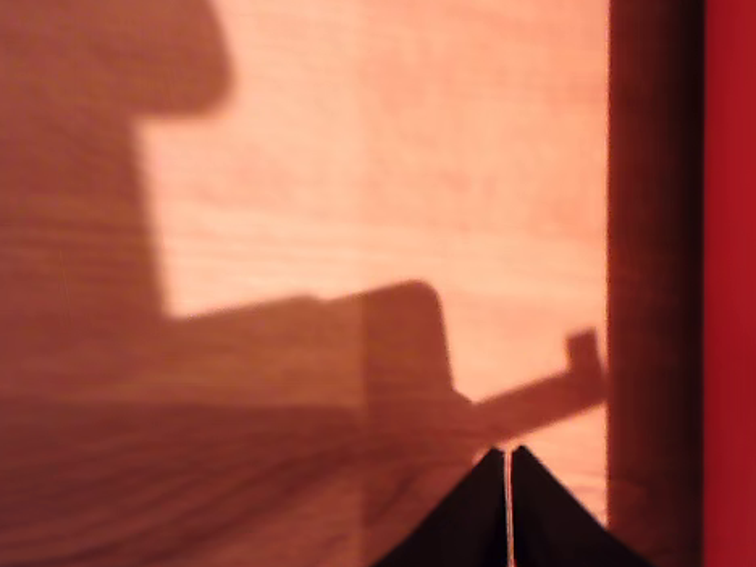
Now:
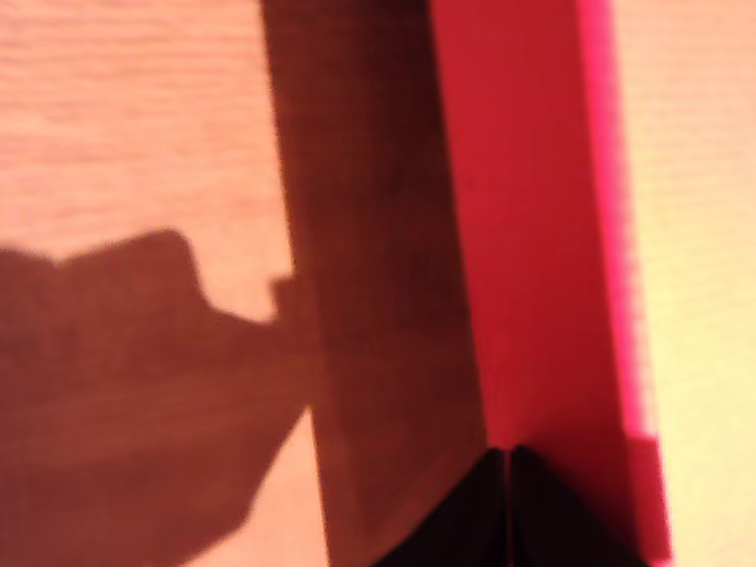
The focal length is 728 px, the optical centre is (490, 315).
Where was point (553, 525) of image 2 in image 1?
on the gripper
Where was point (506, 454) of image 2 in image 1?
on the gripper
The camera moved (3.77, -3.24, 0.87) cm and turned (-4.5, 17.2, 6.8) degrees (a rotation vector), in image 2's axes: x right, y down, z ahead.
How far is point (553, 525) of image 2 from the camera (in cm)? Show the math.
Match in image 1: it moves with the camera, so can't triangulate
Estimated depth: about 10.0 cm
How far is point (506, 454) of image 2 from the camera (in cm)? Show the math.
Match in image 1: it moves with the camera, so can't triangulate
Estimated depth: about 12.9 cm
